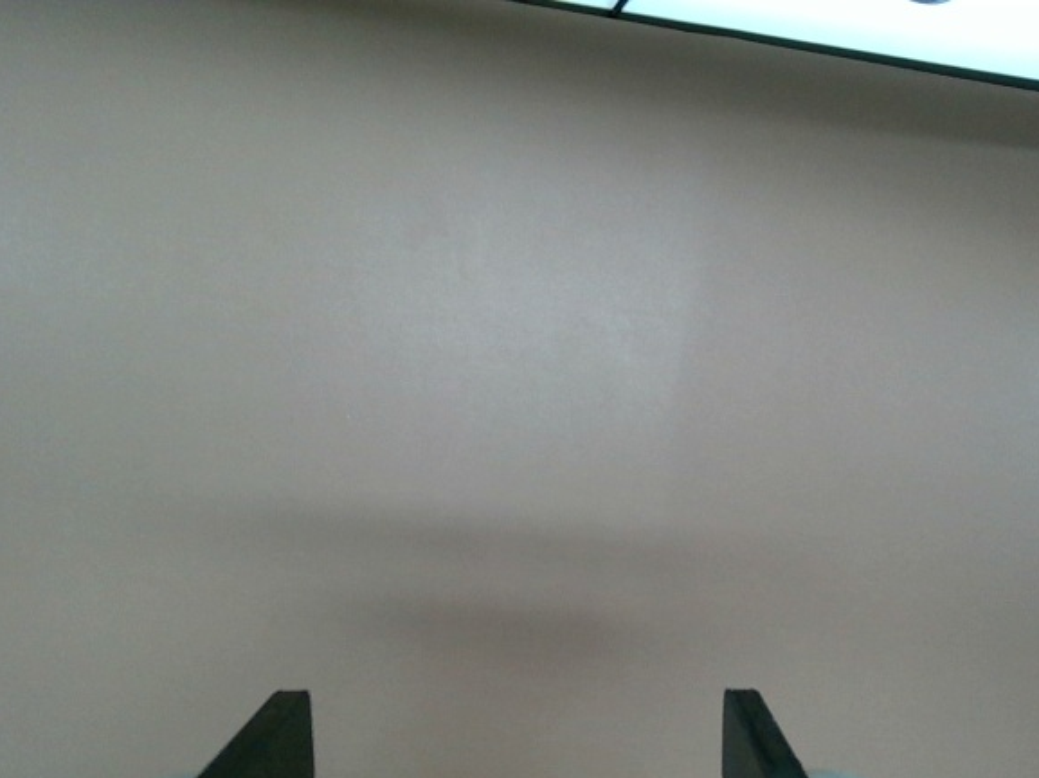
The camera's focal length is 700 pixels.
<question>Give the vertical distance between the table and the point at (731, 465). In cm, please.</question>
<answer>0.0</answer>
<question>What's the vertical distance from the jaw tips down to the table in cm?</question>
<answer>42.7</answer>
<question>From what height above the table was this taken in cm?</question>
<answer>58.5</answer>
